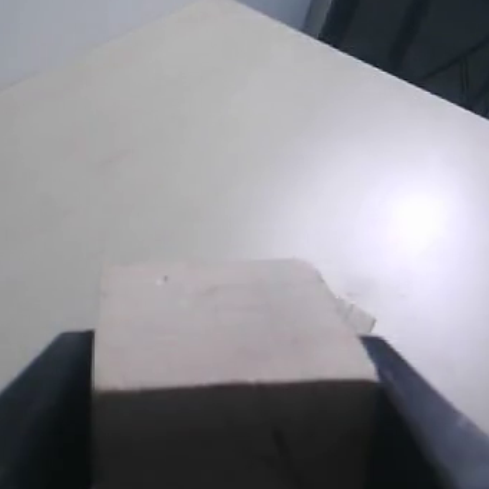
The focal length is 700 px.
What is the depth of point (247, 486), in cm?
10.2
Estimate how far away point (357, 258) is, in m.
0.630
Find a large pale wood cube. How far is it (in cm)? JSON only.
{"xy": [234, 380], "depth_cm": 9.6}
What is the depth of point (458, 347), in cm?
57.2
